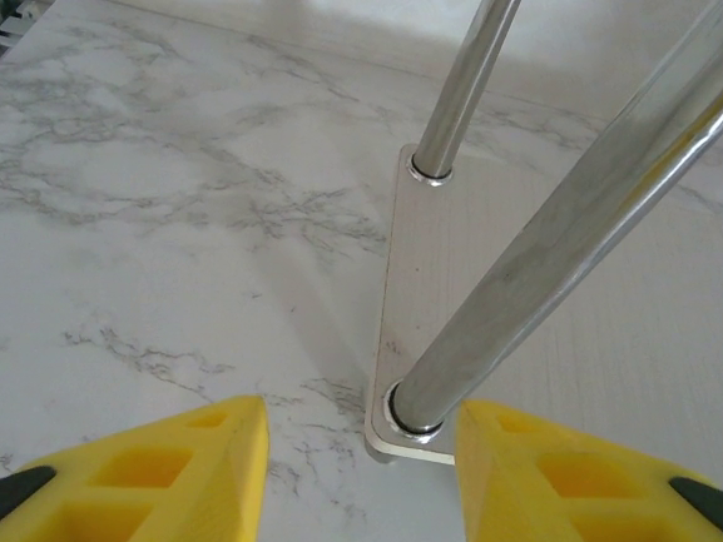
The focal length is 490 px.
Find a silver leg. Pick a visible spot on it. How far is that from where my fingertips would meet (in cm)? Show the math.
Where the fingertips would meet: pixel (364, 423), depth ≈ 9.5 cm
Silver leg: pixel (707, 79), depth ≈ 7.9 cm
Forward = object depth − fingertip depth = 7.9 − 9.5 = -1.6 cm
Right of the fingertips ≈ 5.6 cm
Down from the fingertips ≈ -6.1 cm
Distance = √(forward² + right² + down²) = √((-1.6)² + 5.6² + (-6.1)²) = 8.4 cm
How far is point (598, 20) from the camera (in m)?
0.420
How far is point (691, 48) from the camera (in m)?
0.080
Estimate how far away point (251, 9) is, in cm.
44.7
